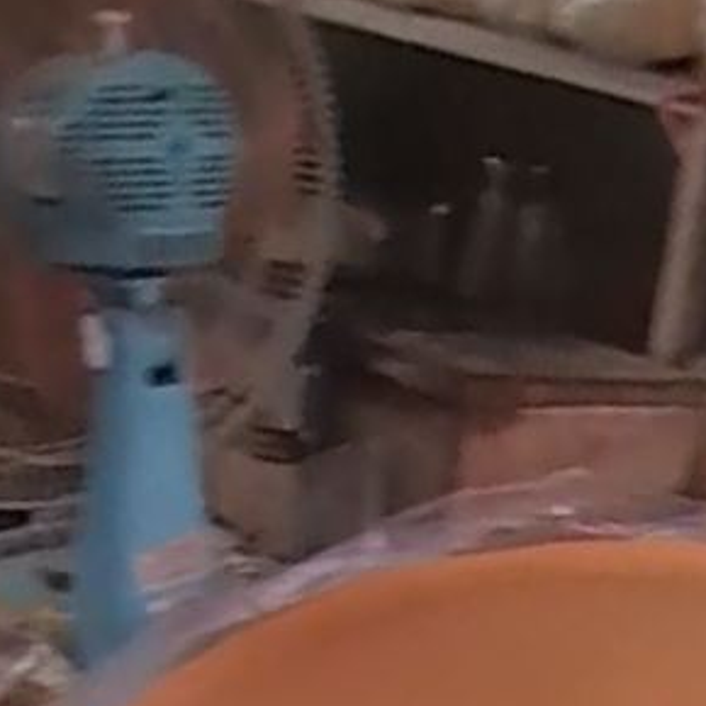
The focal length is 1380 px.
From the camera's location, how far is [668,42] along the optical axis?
1142mm

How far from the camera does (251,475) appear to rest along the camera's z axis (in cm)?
101.2

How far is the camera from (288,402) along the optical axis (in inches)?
38.64

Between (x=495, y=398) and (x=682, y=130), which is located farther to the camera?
(x=682, y=130)

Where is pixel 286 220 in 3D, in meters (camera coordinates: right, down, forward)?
(-0.051, -0.101, 1.077)

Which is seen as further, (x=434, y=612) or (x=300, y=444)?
(x=300, y=444)

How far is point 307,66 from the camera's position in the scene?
0.94m

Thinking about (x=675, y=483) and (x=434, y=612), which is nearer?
(x=434, y=612)

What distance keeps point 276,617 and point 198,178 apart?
0.812 feet

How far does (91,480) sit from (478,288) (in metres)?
0.59

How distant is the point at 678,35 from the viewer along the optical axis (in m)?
1.13

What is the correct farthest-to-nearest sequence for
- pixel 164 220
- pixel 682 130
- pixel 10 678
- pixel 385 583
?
1. pixel 682 130
2. pixel 385 583
3. pixel 164 220
4. pixel 10 678

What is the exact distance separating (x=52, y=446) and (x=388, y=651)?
0.26 metres

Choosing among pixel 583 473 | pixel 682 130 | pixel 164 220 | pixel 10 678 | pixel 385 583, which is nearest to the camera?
pixel 10 678

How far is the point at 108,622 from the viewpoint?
0.81 m

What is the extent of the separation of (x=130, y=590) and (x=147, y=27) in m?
0.32

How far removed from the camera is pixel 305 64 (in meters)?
0.94

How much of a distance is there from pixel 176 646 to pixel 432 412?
0.886 ft

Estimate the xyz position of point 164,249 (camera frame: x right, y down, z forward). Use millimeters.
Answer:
(-99, -54, 746)

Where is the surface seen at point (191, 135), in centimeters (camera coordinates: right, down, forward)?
(-8.4, -11.3, 74.5)

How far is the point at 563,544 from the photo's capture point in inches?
35.72

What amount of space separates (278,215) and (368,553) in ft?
1.06

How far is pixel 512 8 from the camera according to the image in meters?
1.07
